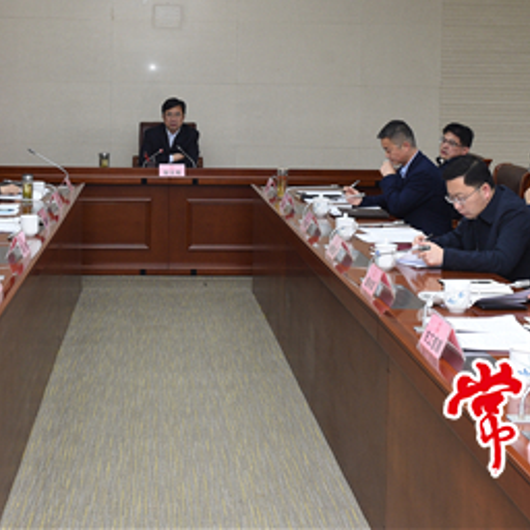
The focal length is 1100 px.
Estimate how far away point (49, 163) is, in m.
7.801
